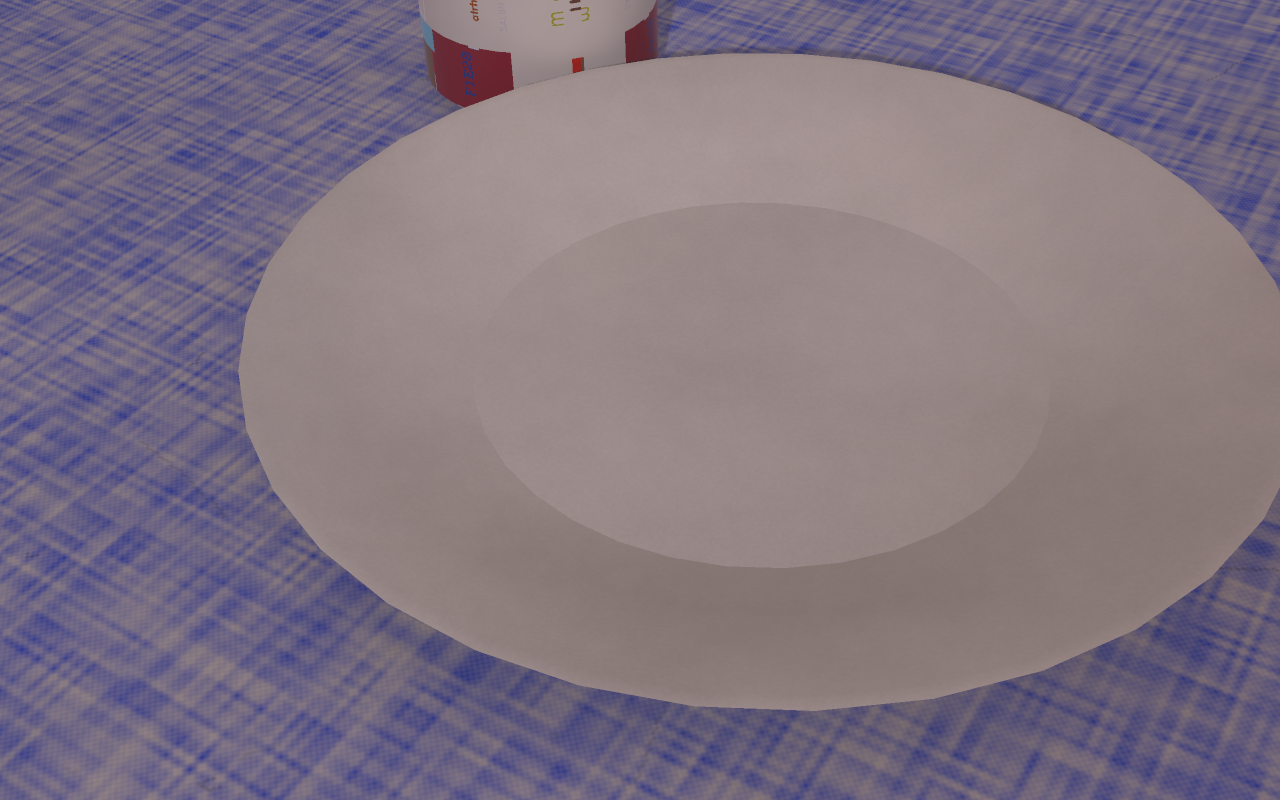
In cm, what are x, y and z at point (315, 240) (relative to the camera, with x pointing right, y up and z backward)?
(-7.5, 3.7, -35.3)

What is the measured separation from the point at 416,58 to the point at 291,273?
0.460 feet

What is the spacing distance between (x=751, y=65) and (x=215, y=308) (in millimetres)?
155

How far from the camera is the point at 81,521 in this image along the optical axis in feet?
1.026

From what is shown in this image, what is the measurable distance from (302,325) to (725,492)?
0.328 feet

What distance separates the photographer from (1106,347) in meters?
0.334

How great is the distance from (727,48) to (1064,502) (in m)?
0.214

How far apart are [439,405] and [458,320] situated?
0.101 ft

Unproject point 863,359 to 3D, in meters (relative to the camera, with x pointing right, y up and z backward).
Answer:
(0.050, 0.009, -0.340)

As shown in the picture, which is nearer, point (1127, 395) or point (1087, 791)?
point (1087, 791)

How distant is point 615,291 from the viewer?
0.362m

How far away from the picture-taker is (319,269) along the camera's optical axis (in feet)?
1.139

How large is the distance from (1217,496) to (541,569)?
0.126 m

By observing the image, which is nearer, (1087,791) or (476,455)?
(1087,791)

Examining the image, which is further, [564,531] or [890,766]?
[564,531]

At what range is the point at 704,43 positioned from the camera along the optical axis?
46.4 cm

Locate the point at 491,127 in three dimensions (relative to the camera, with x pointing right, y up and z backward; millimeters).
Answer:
(-38, 70, -392)

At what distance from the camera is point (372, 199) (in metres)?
0.368

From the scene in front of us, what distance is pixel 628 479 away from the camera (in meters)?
0.312

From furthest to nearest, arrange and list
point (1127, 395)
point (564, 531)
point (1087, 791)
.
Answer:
point (1127, 395), point (564, 531), point (1087, 791)

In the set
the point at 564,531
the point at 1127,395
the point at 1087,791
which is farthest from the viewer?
the point at 1127,395

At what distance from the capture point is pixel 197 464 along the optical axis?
325 mm

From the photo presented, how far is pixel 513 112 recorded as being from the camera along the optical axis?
1.301ft
